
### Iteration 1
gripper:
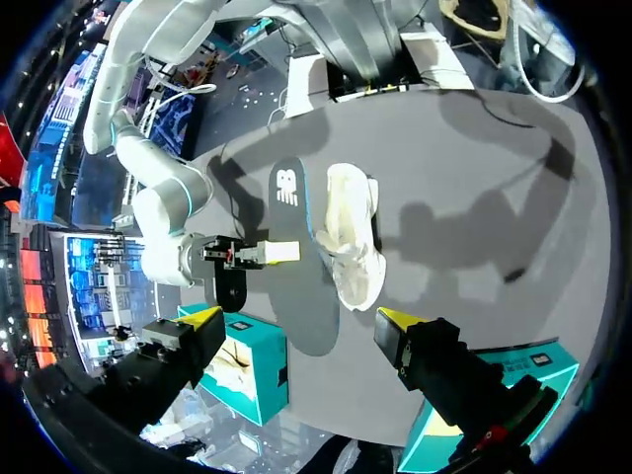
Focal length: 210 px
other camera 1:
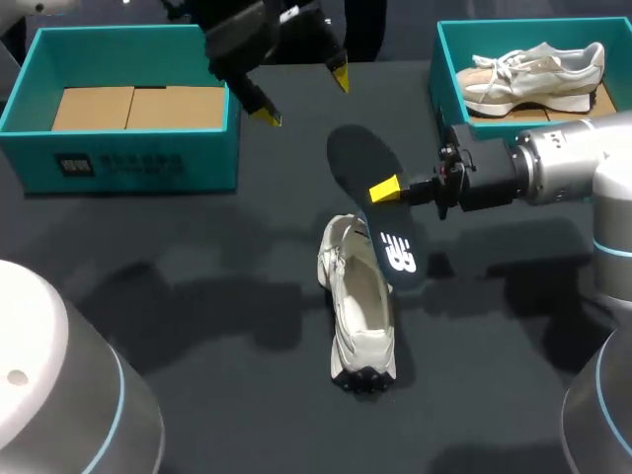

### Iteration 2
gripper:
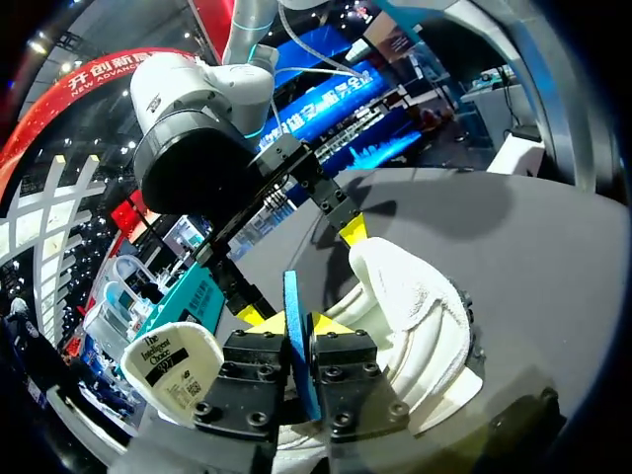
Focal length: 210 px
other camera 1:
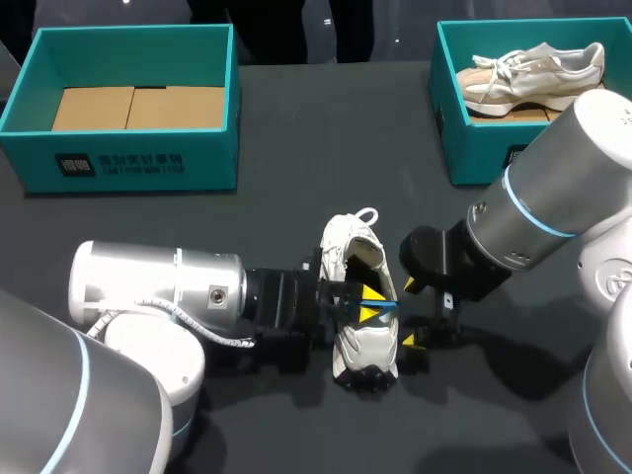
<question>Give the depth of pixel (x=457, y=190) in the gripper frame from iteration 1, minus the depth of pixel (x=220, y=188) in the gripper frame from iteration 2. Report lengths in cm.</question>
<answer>20.0 centimetres.</answer>
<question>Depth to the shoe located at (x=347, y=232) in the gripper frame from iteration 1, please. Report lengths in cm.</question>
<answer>38.8 centimetres.</answer>
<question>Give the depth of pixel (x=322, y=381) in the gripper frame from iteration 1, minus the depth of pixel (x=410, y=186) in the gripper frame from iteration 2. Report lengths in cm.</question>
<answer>10.3 centimetres.</answer>
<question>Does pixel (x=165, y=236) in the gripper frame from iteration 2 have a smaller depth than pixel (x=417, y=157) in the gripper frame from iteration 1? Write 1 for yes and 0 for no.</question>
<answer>0</answer>
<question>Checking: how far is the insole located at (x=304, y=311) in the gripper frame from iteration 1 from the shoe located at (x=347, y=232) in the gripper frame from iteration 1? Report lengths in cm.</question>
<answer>19.7 centimetres.</answer>
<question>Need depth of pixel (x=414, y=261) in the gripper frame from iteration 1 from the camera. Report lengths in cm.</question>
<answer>38.8 centimetres.</answer>
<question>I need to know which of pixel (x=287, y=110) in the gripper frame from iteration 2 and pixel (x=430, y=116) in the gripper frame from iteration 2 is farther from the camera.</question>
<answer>Pixel (x=430, y=116) in the gripper frame from iteration 2.</answer>
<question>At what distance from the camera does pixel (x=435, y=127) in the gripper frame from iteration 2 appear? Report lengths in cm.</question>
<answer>260.2 centimetres.</answer>
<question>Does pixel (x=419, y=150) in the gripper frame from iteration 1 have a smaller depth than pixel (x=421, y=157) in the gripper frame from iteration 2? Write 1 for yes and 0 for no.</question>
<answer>1</answer>
